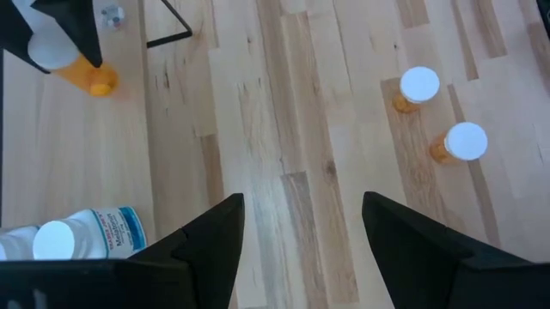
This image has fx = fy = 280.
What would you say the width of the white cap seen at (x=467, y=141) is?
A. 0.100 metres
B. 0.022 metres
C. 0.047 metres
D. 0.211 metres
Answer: C. 0.047 metres
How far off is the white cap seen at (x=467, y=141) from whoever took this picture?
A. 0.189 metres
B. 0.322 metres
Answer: B. 0.322 metres
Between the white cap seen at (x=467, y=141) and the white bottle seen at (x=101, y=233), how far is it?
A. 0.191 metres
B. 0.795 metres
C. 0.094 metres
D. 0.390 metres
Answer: D. 0.390 metres
